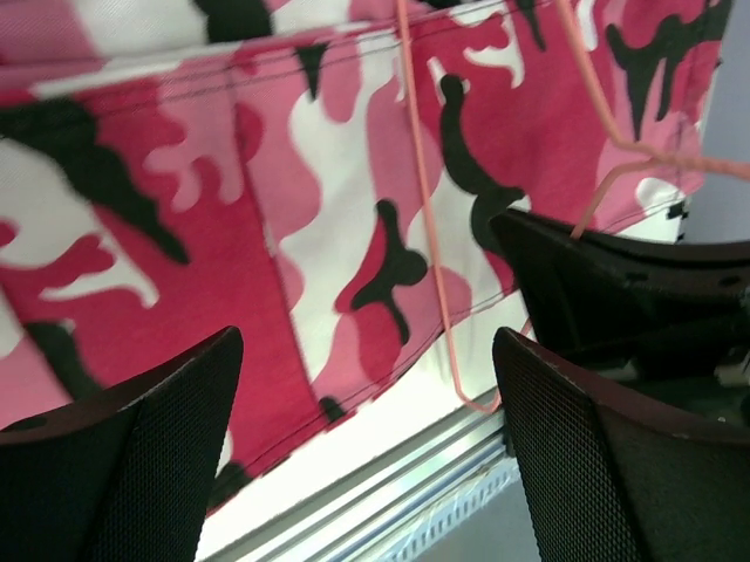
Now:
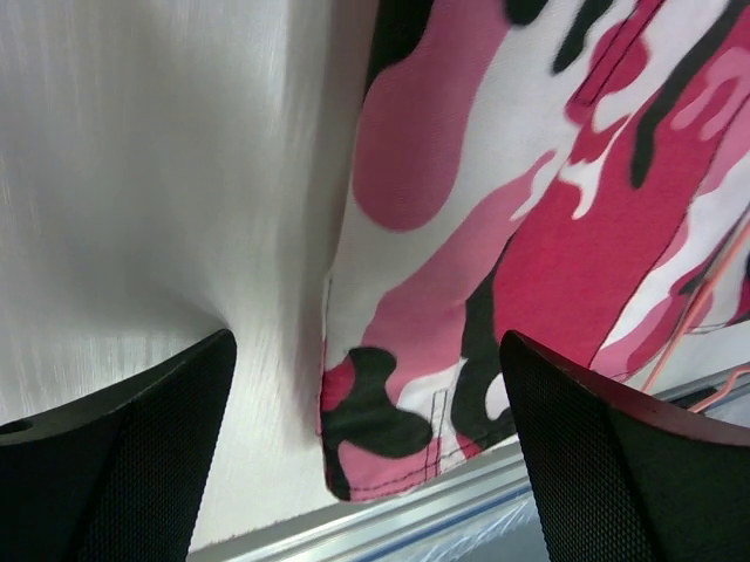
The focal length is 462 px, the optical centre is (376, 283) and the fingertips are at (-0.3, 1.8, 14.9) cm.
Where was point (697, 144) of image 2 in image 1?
[225, 209]
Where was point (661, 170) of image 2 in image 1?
[201, 243]
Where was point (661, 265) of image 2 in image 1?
[297, 299]
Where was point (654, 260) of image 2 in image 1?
[282, 300]
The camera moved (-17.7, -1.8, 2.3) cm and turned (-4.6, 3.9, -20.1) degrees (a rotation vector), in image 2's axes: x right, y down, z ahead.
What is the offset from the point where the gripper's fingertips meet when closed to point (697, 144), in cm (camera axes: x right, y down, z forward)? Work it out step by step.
Match in image 1: (225, 209)
Lens distortion: small
Without the rotation = (225, 209) rotated by (4.6, -3.9, 20.1) degrees = (230, 113)
Parallax in x = 230 - 697 = -467 px
Pixels from centre = 230 - 376 = -146 px
Depth = (focal length × move right - pixels from centre × move ahead) / parallax = (462 × (-17.7) - (-146) × 2.3) / (-467) = (-8177.4 - (-335.8)) / (-467) = -7841.6 / (-467) = 16.8 cm
Right of the camera ≈ 11.9 cm
Down from the camera ≈ -5.1 cm
Offset = (right, down, depth) - fingertips = (11.9, -5.1, 16.8) - (-0.3, 1.8, 14.9) = (12.2, -6.9, 1.9) cm
Would closing now pinch that exact spot? no
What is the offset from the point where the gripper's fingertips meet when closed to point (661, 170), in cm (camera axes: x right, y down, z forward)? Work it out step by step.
Match in image 1: (201, 243)
Lens distortion: small
Without the rotation = (201, 243) rotated by (4.6, -3.9, 20.1) degrees = (194, 138)
Parallax in x = 194 - 661 = -467 px
Pixels from centre = 194 - 376 = -182 px
Depth = (focal length × move right - pixels from centre × move ahead) / parallax = (462 × (-17.7) - (-182) × 2.3) / (-467) = (-8177.4 - (-418.6)) / (-467) = -7758.8 / (-467) = 16.6 cm
Right of the camera ≈ 10.4 cm
Down from the camera ≈ -4.1 cm
Offset = (right, down, depth) - fingertips = (10.4, -4.1, 16.6) - (-0.3, 1.8, 14.9) = (10.7, -5.9, 1.7) cm
Would closing now pinch that exact spot? no
